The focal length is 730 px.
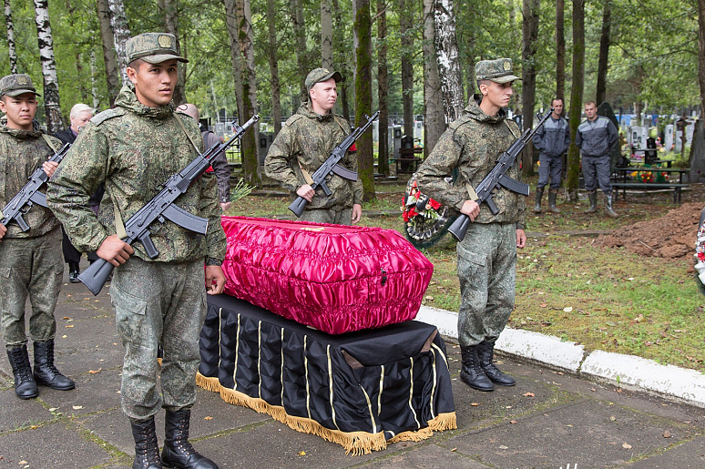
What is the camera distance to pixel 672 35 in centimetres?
2650

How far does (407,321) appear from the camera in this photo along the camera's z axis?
4.99 metres

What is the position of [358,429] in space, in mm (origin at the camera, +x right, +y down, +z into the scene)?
(35, 1169, 4372)

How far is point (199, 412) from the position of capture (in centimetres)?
509

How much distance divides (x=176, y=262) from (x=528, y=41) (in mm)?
21411

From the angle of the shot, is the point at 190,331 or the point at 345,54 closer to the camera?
the point at 190,331

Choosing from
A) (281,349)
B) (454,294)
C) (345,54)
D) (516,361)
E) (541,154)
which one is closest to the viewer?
(281,349)

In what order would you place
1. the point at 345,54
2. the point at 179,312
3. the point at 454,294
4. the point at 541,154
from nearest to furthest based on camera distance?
1. the point at 179,312
2. the point at 454,294
3. the point at 541,154
4. the point at 345,54

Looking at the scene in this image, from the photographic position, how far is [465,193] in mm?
5447

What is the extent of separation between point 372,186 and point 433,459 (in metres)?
12.9

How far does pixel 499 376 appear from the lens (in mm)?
5516

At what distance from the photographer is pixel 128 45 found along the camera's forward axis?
3800 mm

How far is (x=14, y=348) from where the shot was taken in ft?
17.9

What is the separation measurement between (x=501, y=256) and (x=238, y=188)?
11.9 meters

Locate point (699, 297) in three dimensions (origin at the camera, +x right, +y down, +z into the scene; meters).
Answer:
(3.34, 0.60, 7.01)

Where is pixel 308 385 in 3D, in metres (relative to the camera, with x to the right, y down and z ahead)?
(-0.28, 0.97, 4.66)

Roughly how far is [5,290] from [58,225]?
2.01ft

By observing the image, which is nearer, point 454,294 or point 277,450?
point 277,450

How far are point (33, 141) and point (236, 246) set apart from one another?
1810 millimetres

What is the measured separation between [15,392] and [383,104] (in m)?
21.0

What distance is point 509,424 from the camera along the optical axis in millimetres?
4729

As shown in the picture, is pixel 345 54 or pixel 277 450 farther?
pixel 345 54

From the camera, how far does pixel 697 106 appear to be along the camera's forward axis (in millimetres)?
51995
